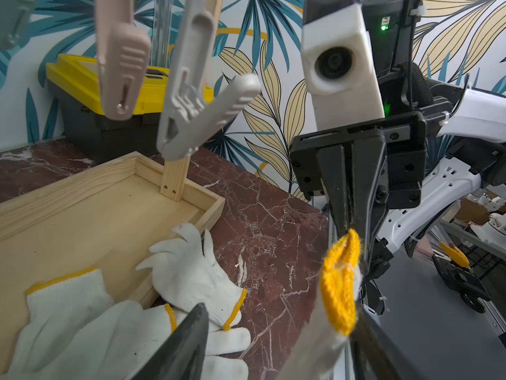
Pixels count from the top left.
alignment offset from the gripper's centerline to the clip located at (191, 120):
Left: 1.3 inches, then up: 2.9 inches.
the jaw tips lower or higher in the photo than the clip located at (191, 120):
Lower.
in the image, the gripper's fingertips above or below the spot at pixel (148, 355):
Above.
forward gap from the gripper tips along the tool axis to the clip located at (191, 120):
1.0 inches.
